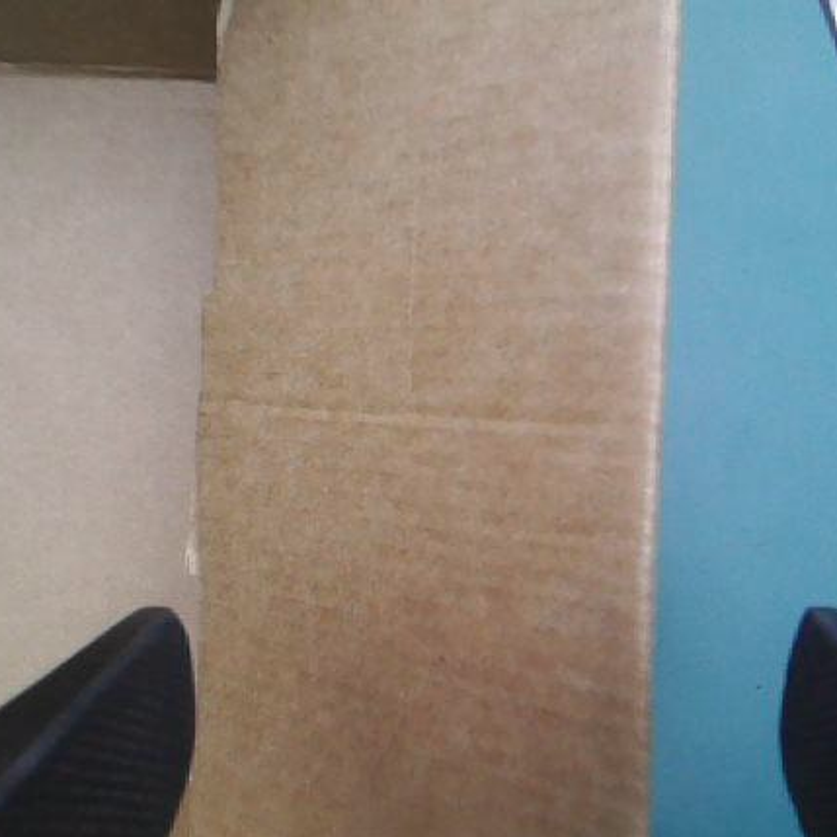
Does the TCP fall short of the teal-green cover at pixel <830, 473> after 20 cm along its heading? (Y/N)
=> N
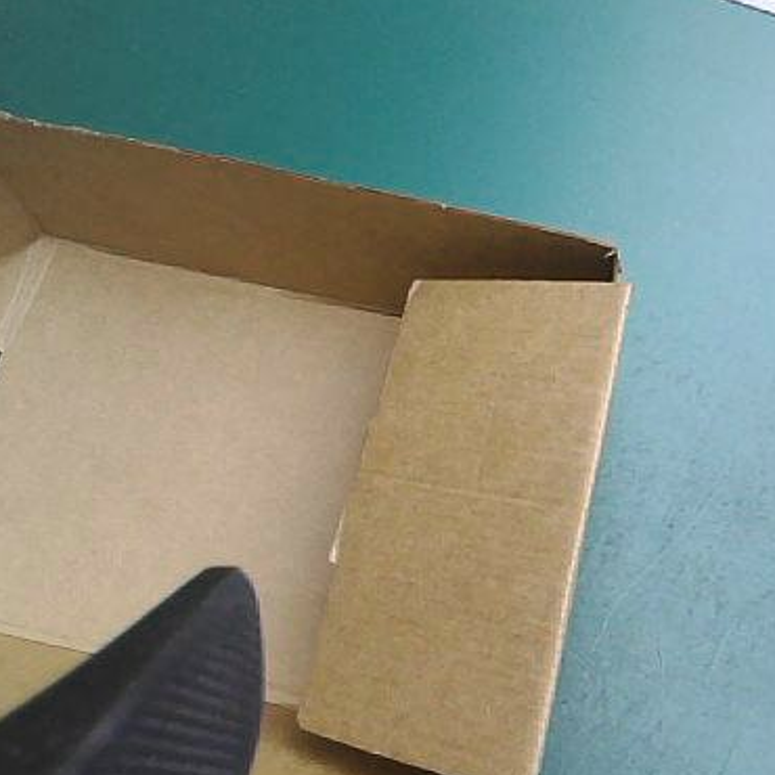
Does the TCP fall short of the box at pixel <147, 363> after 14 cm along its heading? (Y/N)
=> Y
